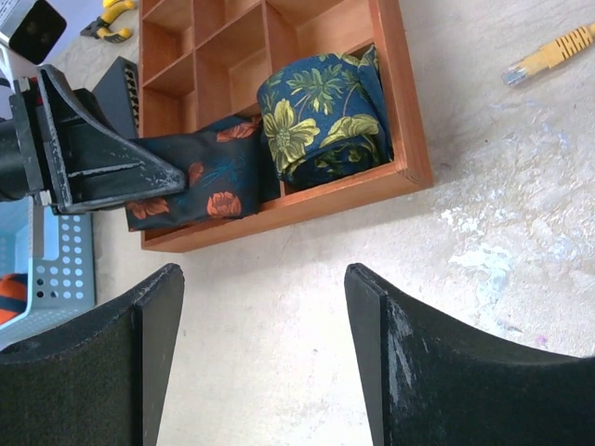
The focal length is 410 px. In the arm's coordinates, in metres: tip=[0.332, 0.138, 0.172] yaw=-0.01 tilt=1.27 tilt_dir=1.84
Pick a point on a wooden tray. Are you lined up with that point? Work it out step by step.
Wooden tray: at (218, 44)
Spot straight below the gripper: (420, 299)
Offset right in the image ≈ -0.137 m
Offset up in the image ≈ 0.232 m
Image right, in the arm's axes = (cos(yaw), sin(yaw)) = (cos(-0.01), sin(-0.01)) = (1.000, -0.010)
Image up, in the arm's axes = (-sin(yaw), cos(yaw)) = (0.010, 1.000)
Move = offset right × image right + offset up × image up = -0.137 × (1.000, -0.010) + 0.232 × (0.010, 1.000) = (-0.135, 0.233) m
Target = tip + move = (0.332, 0.138) + (-0.135, 0.233) = (0.197, 0.371) m
Length of the move = √((-0.135)² + 0.233²) = 0.269 m
Lined up (within 0.02 m)? 0.269 ≥ 0.02, so no
